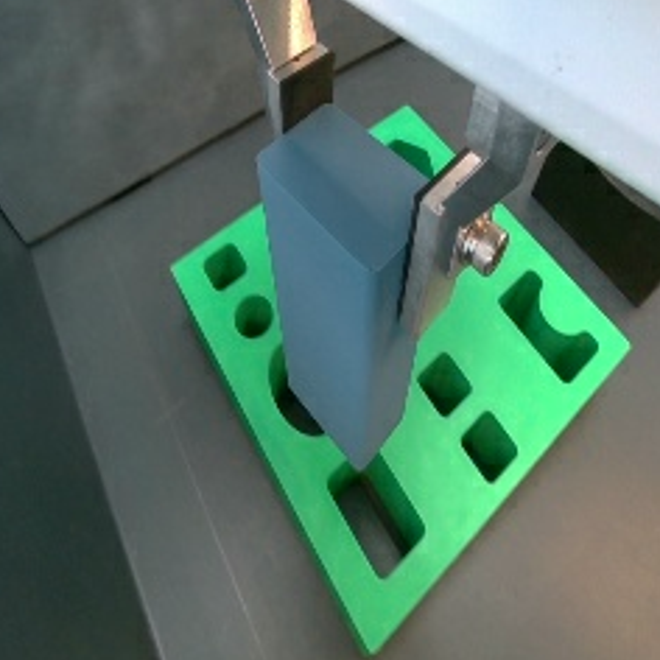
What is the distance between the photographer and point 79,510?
26.9 centimetres

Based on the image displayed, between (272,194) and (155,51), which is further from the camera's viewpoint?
(155,51)

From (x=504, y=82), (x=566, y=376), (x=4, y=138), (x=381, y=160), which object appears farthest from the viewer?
(x=4, y=138)

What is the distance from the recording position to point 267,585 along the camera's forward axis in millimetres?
277

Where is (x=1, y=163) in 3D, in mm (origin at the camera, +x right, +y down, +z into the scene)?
(-274, -104, 362)

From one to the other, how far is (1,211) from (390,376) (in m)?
0.378

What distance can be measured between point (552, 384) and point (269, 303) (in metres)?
0.190

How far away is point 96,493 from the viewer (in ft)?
0.953

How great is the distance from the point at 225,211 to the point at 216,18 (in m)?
0.141

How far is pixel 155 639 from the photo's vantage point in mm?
264

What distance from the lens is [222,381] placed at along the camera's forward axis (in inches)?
12.77

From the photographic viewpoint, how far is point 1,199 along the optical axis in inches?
14.37

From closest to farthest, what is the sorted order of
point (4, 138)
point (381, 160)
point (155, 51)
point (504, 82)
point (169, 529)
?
point (504, 82)
point (381, 160)
point (169, 529)
point (4, 138)
point (155, 51)

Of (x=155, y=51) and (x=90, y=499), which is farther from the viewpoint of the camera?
(x=155, y=51)

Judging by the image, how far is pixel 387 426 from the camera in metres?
0.189

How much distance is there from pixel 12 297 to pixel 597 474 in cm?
43.4

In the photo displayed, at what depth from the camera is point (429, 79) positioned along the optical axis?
0.478m

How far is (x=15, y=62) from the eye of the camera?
1.166 feet

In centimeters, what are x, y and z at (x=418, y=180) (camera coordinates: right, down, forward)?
(2.5, -3.2, 12.6)

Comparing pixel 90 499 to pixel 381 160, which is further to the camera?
pixel 90 499

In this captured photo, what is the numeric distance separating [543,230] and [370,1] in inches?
14.43

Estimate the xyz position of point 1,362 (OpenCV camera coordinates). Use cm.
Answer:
(-20.7, 1.5, 27.3)
